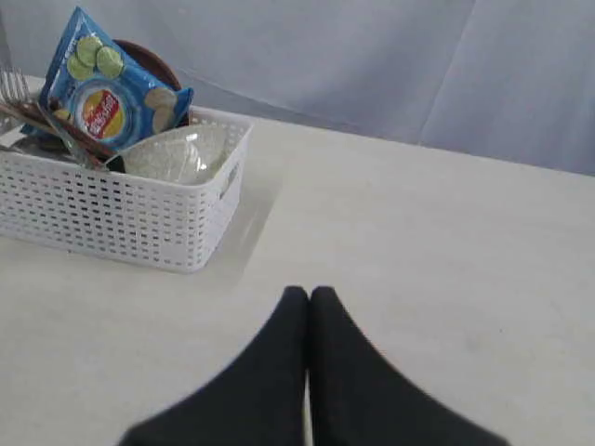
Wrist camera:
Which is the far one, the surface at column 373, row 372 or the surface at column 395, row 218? surface at column 395, row 218
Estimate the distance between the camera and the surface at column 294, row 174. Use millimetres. 554
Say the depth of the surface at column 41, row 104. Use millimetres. 430
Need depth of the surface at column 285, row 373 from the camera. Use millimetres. 77
